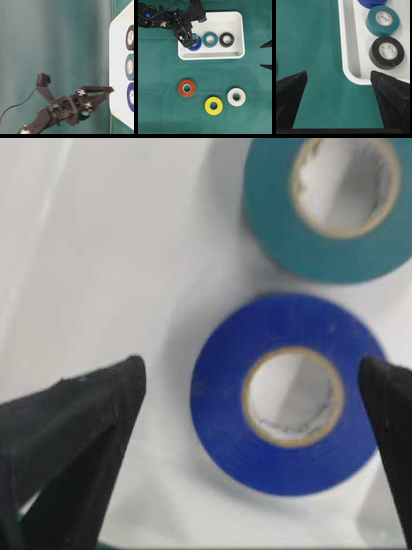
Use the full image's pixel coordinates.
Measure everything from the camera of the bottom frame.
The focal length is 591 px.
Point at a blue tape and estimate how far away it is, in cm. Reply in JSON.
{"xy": [222, 409], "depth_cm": 21.4}
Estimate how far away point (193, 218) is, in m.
0.224
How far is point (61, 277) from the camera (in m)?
0.226
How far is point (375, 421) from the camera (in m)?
0.151
